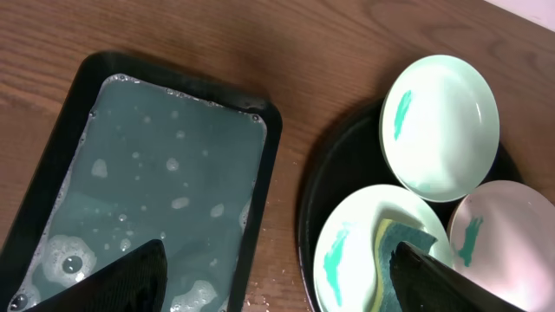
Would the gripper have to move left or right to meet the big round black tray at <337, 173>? To grasp the big round black tray at <337, 173>, the jaws have to slide right.
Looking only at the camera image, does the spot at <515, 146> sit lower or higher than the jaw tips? The spot at <515, 146> is higher in the camera image.
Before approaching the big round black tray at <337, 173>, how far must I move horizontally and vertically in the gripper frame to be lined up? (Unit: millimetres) The sideways and vertical offset from the gripper's axis to the big round black tray at <337, 173> is 69 mm right and 92 mm down.
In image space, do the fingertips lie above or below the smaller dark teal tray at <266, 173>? The fingertips appear below the smaller dark teal tray at <266, 173> in the image.
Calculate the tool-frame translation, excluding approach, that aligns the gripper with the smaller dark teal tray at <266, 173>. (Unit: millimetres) The alignment correction needed for the smaller dark teal tray at <266, 173> in the gripper's frame is 14 mm left and 76 mm down.
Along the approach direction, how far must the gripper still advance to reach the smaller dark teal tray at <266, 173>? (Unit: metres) Depth-wise, along the approach, the smaller dark teal tray at <266, 173> lies in front of the fingers by 0.190 m.
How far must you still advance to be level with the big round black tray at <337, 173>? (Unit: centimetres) Only counting the approach direction, the big round black tray at <337, 173> is forward of the fingertip plane by 21.9 cm.
